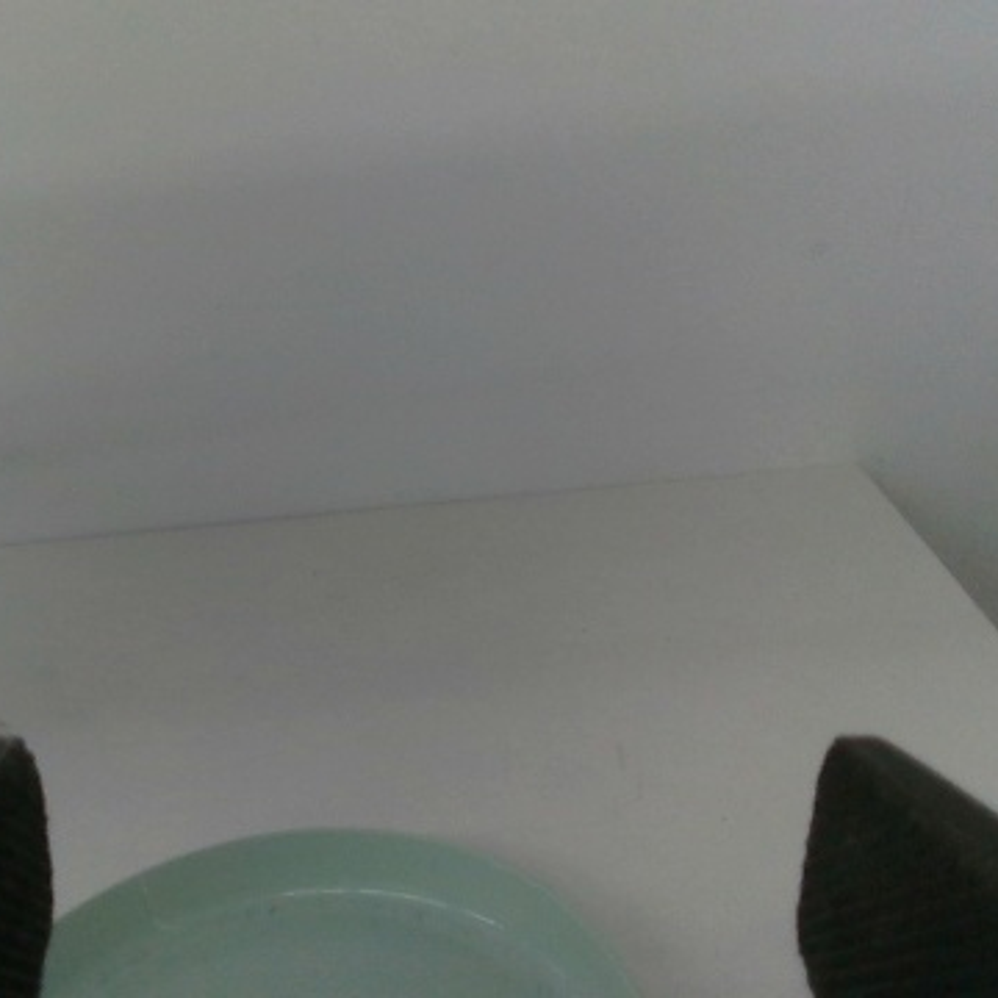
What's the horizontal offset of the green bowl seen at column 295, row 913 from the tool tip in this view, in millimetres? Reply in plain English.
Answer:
The left-right offset of the green bowl seen at column 295, row 913 with respect to the end effector is 25mm to the left.
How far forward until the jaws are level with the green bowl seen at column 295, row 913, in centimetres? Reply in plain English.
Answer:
Moving straight along its axis, the tool tip reaches the level of the green bowl seen at column 295, row 913 after 21.6cm.
